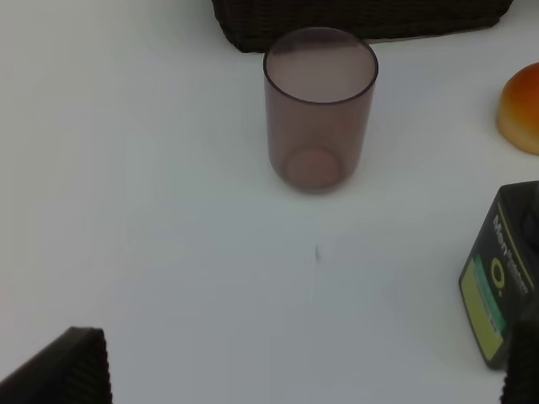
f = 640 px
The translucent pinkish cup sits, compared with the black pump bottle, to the left in the photo.
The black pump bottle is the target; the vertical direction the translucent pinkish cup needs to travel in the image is down.
